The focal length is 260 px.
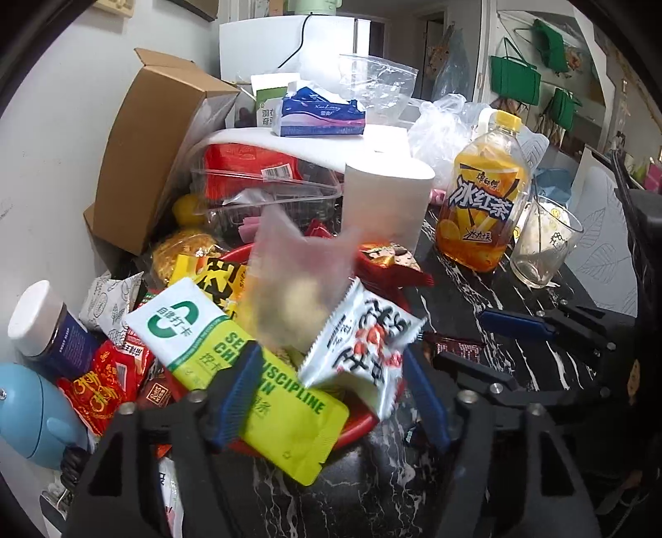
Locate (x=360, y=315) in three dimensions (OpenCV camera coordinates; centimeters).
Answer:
(1.6, 1.8, 13.0)

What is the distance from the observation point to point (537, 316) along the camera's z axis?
123 millimetres

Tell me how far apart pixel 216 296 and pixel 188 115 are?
7.52 inches

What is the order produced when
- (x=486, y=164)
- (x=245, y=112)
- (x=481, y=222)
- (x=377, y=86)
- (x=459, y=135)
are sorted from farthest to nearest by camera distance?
(x=245, y=112)
(x=377, y=86)
(x=459, y=135)
(x=481, y=222)
(x=486, y=164)

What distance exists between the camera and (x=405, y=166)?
0.190 metres

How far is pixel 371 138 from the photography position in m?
0.379

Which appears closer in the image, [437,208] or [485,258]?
[485,258]

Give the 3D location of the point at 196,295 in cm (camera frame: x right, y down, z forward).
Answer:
(-7.3, 0.8, 12.7)

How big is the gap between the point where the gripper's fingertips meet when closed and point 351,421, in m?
0.044

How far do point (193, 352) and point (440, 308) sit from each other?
0.231 m

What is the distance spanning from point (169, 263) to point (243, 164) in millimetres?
167

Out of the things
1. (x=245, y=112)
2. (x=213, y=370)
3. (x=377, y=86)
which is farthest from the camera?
(x=245, y=112)

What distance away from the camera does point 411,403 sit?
0.180 m

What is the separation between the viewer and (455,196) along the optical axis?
0.252 m

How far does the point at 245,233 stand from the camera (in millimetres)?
295

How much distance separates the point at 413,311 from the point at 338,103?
326mm

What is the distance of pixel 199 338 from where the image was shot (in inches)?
4.40

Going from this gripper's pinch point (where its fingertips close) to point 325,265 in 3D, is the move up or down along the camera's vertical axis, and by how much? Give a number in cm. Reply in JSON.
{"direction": "up", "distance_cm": 4.4}

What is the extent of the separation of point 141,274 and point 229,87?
30.1 centimetres

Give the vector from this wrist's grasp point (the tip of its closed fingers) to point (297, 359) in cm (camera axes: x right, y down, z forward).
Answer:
(-1.9, 1.1, 1.1)

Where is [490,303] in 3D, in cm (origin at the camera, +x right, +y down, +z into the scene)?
(18.7, 2.8, 25.4)

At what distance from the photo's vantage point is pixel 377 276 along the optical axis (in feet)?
0.537

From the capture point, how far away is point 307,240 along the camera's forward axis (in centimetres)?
13.4

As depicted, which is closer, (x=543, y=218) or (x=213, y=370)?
(x=213, y=370)

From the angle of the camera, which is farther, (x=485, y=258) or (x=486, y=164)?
(x=485, y=258)

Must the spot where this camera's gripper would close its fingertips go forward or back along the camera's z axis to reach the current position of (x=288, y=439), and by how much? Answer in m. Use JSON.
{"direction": "back", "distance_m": 0.031}

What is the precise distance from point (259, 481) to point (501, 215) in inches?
13.00
